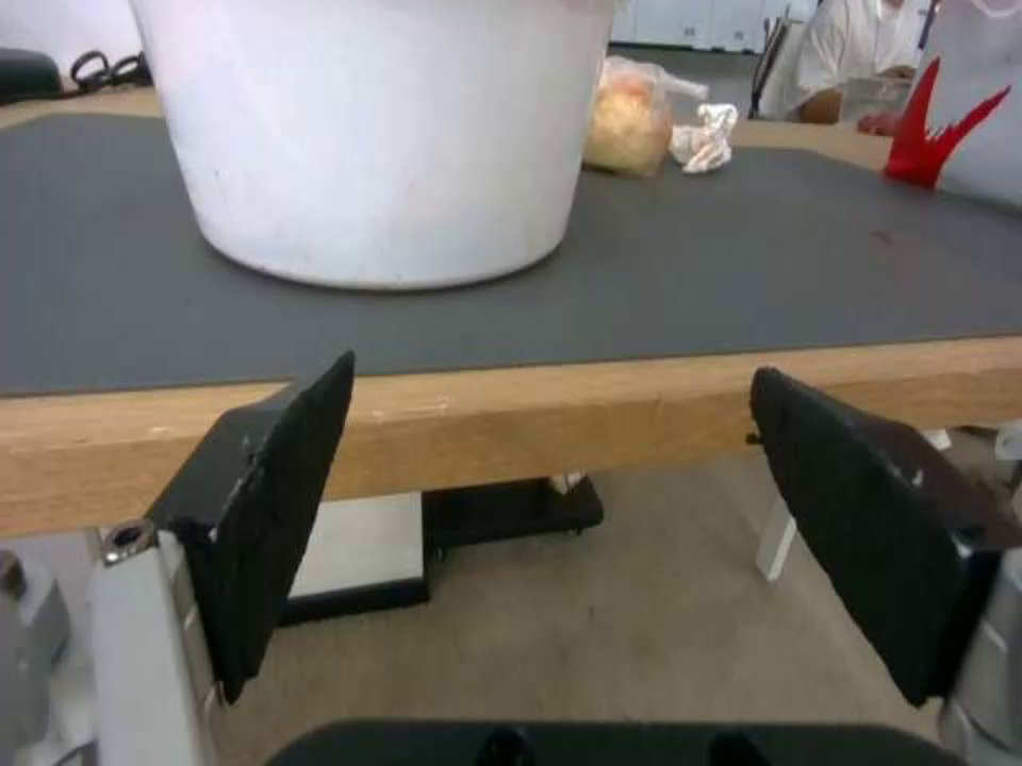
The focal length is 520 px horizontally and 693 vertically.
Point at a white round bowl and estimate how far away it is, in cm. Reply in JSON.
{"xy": [372, 128], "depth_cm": 17.4}
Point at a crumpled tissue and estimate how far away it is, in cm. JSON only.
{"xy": [706, 138], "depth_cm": 44.6}
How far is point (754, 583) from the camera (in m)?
1.22
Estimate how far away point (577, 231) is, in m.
0.30
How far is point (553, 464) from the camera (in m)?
0.18
